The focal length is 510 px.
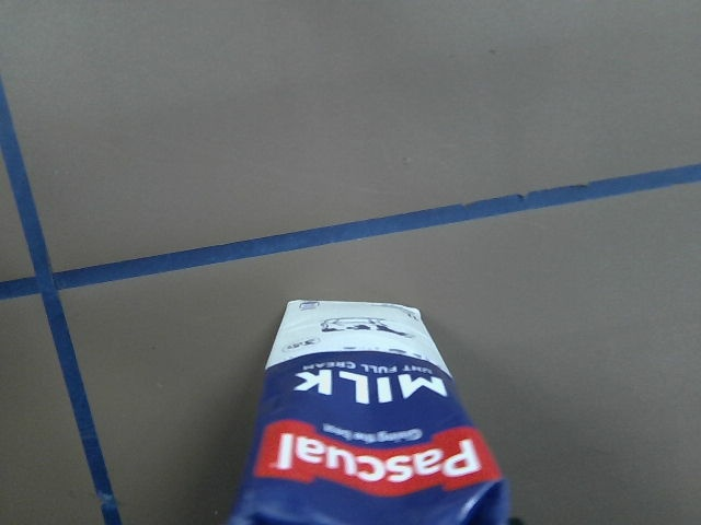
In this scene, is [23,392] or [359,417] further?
[23,392]

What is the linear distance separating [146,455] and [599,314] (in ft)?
0.907

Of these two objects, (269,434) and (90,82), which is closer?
(269,434)

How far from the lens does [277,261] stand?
0.282 meters

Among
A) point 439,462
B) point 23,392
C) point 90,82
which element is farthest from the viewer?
point 23,392

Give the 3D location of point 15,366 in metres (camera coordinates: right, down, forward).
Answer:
(-0.190, 0.058, 0.288)

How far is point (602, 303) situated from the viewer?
292 millimetres

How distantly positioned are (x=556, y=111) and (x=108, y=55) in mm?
237

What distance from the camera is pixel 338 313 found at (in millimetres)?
243

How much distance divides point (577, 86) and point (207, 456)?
294 mm

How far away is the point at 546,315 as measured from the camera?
0.292 m

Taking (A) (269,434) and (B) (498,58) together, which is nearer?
(A) (269,434)

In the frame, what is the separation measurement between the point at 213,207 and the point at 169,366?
0.095 m

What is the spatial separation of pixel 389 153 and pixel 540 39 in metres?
0.098

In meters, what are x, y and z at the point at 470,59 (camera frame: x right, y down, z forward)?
(0.063, -0.108, 0.268)

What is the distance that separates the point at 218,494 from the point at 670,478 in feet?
0.907

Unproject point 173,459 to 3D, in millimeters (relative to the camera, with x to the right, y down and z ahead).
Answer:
(-105, 115, 300)

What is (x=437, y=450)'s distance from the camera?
127 millimetres

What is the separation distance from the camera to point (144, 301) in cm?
28.4

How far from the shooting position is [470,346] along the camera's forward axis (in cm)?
29.4

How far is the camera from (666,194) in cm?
28.3

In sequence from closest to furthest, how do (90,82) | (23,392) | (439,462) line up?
(439,462)
(90,82)
(23,392)

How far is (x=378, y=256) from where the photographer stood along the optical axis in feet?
0.930
